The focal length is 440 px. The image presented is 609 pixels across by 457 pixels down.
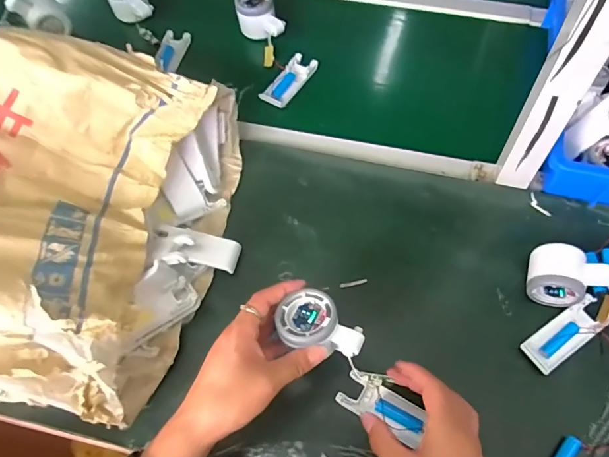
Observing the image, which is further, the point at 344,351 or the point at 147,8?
the point at 147,8

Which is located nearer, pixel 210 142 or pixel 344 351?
pixel 344 351

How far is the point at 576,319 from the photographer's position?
0.460 metres

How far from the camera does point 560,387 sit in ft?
1.411

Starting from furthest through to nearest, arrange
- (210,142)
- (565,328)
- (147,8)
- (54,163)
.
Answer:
(147,8) > (210,142) > (54,163) > (565,328)

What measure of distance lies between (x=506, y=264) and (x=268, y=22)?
0.522 meters

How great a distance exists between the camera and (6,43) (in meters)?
0.478

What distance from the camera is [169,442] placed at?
1.127 ft

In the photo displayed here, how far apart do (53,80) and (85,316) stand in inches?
9.71

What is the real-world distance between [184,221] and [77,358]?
0.708ft

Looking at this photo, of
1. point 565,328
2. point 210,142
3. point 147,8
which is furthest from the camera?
point 147,8

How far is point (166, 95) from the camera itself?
53.2 centimetres

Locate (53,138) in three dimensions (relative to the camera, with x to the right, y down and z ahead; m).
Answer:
(-0.268, -0.094, 0.510)

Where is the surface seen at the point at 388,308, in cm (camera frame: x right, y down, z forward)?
(10.1, 9.6, 50.8)

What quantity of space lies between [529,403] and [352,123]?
29.11 inches

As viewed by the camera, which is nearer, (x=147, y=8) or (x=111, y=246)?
(x=111, y=246)

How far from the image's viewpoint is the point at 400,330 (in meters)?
0.499

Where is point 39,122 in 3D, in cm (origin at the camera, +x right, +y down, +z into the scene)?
(-27.4, -10.9, 49.9)

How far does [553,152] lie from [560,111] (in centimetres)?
6.4

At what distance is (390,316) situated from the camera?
50.5 cm

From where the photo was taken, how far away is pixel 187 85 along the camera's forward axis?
532mm

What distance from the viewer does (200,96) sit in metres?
0.527

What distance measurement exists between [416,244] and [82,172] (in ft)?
1.292
